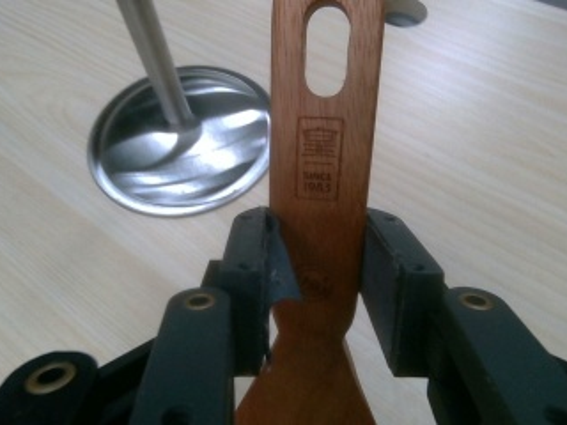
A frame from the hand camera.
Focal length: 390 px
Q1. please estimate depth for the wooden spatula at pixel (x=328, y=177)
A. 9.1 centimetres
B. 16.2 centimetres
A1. A

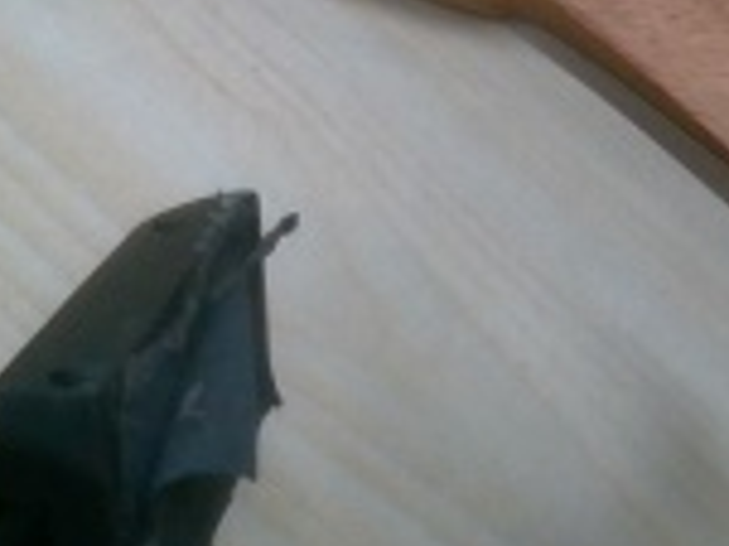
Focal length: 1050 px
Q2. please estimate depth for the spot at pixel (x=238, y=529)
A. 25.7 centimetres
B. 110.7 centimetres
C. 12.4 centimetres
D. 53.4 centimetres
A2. C

